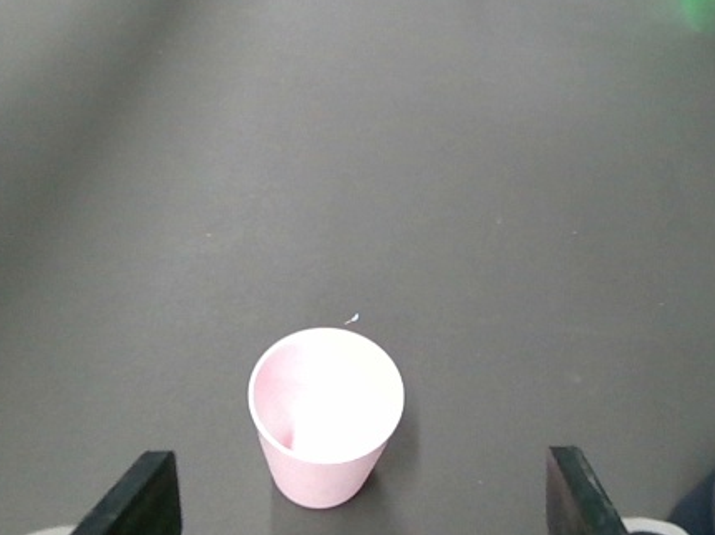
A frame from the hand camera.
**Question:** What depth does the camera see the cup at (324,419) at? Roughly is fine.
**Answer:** I'd say 38 centimeters.

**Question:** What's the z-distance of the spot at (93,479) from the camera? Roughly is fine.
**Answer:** Estimated at 36 centimeters.

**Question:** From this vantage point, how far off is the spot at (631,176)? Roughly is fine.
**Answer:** Close to 59 centimeters.

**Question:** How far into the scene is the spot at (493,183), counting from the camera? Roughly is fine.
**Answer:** Roughly 56 centimeters.

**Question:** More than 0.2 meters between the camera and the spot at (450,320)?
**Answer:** Yep

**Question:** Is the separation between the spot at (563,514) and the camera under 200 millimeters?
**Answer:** Yep

